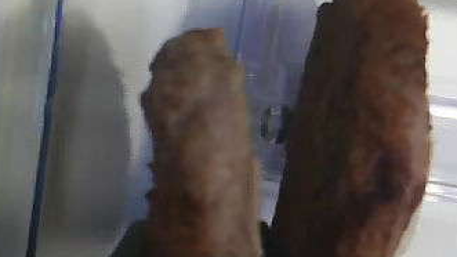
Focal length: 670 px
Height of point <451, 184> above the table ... 0.000 m
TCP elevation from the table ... 0.105 m
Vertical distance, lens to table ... 0.219 m
